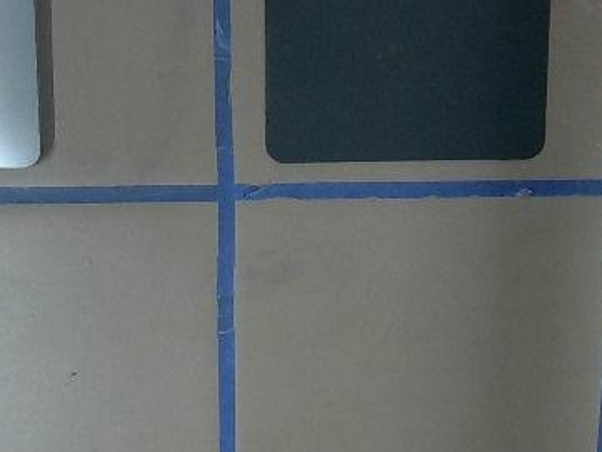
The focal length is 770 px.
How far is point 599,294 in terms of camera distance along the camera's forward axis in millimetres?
486

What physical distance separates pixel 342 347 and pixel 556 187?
6.27 inches

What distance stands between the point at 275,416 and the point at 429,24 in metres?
0.25

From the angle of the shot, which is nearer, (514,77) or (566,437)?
(514,77)

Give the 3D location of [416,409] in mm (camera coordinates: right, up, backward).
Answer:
(71, -114, -483)

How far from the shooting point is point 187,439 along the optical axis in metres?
0.47

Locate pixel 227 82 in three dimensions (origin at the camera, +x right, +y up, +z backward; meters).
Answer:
(-0.043, 0.083, -0.448)

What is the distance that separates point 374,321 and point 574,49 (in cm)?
19.7

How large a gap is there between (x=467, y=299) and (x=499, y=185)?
7.1cm

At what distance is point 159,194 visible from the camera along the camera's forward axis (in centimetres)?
45.2

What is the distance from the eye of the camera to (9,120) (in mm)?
432

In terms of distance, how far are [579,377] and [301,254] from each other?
0.19m

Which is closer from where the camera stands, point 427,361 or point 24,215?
point 24,215

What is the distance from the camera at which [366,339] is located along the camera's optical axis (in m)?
0.47

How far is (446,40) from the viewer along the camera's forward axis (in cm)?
45.7

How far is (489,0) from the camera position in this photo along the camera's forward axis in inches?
18.01

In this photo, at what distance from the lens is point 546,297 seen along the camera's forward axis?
483 mm

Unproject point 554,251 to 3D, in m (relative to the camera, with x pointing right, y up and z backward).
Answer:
(0.153, -0.015, -0.480)

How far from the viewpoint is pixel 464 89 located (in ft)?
1.51

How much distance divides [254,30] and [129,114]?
0.09m

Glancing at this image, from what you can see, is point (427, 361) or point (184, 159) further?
point (427, 361)
